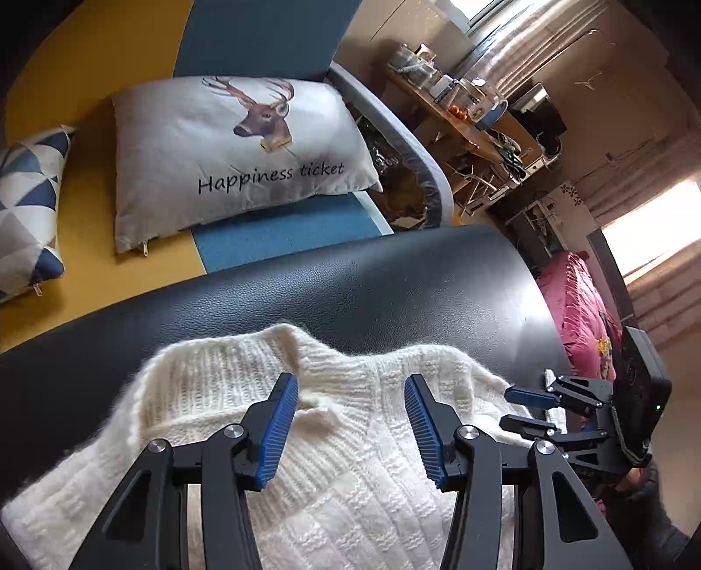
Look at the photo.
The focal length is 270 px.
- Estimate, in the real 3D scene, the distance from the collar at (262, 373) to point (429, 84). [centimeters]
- Estimated: 111.9 centimeters.
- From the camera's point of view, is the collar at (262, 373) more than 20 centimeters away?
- no
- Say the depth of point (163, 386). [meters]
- It's roughly 0.115 meters from the lens.
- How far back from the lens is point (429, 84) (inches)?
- Around 28.9 inches.
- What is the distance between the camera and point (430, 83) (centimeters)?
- That's 72.8 centimeters.
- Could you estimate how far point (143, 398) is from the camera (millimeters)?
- I'd say 105 millimeters.
